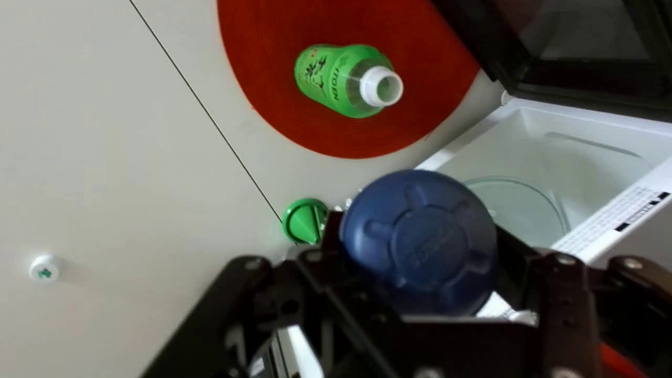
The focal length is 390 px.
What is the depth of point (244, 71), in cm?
45.3
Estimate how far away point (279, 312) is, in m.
0.114
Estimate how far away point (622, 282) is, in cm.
11.0
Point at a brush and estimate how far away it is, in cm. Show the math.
Location: (420, 239)
Opposite edges: (374, 180), (481, 307)
Size in pixels = √((481 - 374)² + (307 - 180)²) = 166 px
True size ≈ 5.6 cm
Depth = focal length × true size / size in pixels = 390 × 5.6 / 166 = 13.2 cm
